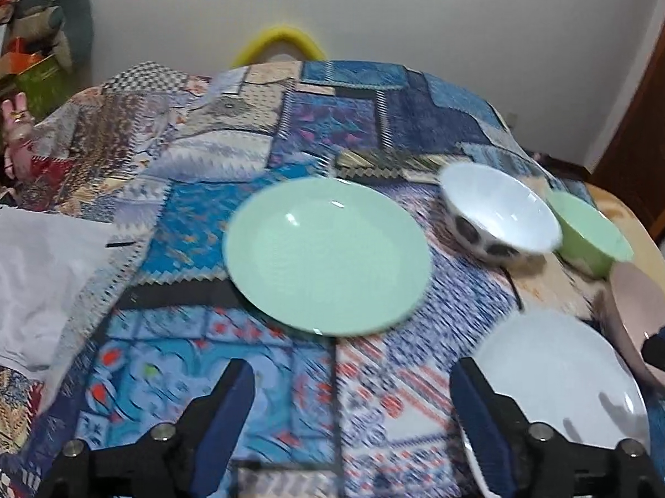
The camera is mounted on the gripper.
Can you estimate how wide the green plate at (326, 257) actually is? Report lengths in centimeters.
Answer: About 18.1 centimeters.
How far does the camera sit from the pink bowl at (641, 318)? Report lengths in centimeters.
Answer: About 29.8 centimeters.
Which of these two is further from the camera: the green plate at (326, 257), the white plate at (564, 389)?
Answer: The green plate.
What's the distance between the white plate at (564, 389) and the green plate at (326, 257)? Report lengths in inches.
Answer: About 9.3 inches.
